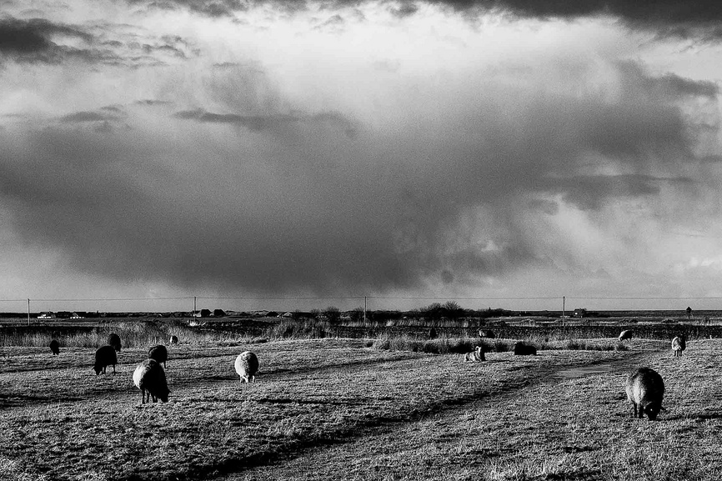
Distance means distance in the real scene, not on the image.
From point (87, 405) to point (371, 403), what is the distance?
872cm

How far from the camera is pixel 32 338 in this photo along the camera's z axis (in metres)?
77.3

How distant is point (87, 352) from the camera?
193 ft

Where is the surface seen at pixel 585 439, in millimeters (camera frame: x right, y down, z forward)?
(5084, 4486, 21480)

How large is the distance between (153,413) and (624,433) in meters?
12.5

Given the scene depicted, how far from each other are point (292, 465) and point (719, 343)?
5618cm

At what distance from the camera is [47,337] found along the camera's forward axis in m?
80.0

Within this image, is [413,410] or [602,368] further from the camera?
[602,368]

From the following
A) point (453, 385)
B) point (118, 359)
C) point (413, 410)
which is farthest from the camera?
point (118, 359)

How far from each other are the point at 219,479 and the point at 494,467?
205 inches

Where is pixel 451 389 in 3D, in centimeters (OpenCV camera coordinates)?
(318, 516, 3324)

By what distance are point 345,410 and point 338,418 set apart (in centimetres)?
167

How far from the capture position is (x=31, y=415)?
2717cm

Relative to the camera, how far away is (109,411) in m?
27.6

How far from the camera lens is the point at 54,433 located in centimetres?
2304

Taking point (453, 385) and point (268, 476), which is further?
point (453, 385)

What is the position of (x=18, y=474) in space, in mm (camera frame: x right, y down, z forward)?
(-6202, 4242, 18108)

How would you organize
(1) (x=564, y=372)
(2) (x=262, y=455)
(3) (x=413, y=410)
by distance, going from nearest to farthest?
(2) (x=262, y=455)
(3) (x=413, y=410)
(1) (x=564, y=372)

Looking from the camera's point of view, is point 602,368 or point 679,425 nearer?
point 679,425

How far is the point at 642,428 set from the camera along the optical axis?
22.8 meters

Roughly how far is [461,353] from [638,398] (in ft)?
113

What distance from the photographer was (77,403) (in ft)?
103

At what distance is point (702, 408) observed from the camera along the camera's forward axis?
86.1ft
